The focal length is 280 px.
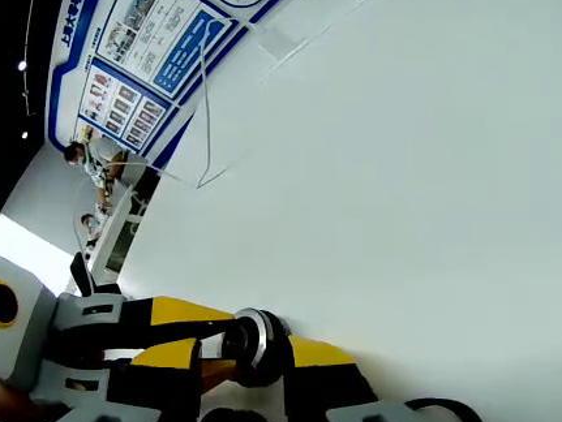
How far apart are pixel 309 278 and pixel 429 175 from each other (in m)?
0.084

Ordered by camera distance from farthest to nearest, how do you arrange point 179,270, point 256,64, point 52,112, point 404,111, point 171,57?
point 52,112, point 171,57, point 256,64, point 179,270, point 404,111

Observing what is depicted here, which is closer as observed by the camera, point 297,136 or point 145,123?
point 297,136

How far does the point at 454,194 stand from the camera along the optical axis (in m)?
0.107

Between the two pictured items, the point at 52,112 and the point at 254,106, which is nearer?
the point at 254,106

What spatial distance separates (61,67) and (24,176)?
227.0cm

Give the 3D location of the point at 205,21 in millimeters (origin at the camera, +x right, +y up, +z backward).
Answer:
(-560, 1556, -1807)

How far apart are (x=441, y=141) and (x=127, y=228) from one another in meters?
2.293

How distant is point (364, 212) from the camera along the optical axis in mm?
143

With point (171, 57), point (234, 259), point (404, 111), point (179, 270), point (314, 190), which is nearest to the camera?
point (404, 111)

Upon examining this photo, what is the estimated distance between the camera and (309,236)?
0.167 m

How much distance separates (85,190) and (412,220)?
4.875 m

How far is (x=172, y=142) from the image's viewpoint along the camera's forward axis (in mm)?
3118

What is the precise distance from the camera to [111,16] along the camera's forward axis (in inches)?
66.29

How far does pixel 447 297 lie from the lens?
8.9 cm

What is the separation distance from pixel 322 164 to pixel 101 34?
2.924 meters

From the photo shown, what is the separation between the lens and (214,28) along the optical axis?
1.865 meters

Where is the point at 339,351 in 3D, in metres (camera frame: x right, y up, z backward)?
(0.023, -0.051, -0.091)

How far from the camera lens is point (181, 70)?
2.255 m

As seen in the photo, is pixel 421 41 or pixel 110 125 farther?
pixel 110 125

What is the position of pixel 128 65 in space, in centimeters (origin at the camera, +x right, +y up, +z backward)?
(-148.2, 148.5, -218.8)

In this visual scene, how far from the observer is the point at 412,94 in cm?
15.4

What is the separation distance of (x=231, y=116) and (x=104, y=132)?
353.6cm
